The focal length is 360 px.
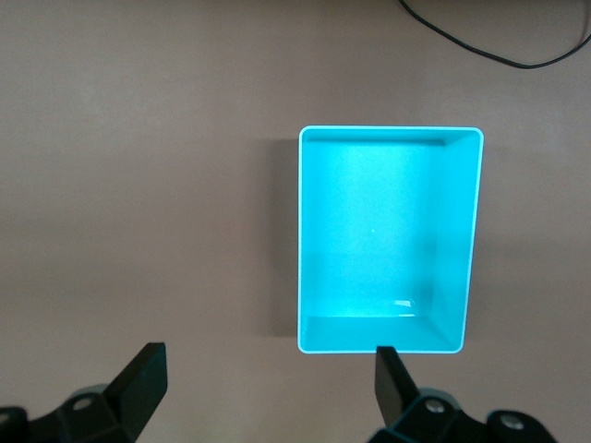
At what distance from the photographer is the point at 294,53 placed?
1.758 feet

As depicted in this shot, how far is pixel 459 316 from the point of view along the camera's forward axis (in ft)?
1.697

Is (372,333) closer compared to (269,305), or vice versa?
(372,333)

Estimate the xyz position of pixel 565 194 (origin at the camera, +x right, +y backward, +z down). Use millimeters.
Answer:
(435, -575, -47)

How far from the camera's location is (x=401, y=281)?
600 mm

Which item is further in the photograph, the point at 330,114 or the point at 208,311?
the point at 208,311

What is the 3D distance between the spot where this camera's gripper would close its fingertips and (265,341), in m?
0.484

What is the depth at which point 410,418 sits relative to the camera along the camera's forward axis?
0.100m

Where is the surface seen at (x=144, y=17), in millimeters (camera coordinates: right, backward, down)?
(-228, -527, -305)

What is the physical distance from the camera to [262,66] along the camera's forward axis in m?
0.539

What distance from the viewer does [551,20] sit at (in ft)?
1.730

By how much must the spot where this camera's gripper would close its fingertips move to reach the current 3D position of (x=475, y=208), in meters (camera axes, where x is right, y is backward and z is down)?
(0.250, -0.315, -0.080)

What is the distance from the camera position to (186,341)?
2.042 ft

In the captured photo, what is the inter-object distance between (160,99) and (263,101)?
0.524ft

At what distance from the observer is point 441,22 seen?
52.8 cm

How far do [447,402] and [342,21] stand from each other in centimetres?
55.1

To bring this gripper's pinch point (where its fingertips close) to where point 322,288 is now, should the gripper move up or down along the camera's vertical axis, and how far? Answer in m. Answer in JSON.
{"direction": "down", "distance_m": 0.051}

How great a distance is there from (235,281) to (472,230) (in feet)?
1.226

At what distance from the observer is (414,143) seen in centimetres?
55.9

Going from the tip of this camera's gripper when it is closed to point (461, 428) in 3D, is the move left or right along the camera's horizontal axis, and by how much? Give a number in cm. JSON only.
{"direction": "right", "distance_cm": 5.7}

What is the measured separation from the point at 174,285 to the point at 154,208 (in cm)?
13.5

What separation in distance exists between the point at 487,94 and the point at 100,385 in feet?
2.686

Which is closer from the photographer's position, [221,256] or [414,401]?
[414,401]

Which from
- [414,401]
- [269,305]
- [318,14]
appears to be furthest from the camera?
[269,305]

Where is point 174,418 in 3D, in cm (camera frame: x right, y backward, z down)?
(-22.6, -65.1, 36.0)

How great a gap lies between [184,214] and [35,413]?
0.472 m

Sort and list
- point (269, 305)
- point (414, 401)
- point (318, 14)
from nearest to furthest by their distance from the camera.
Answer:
point (414, 401) → point (318, 14) → point (269, 305)
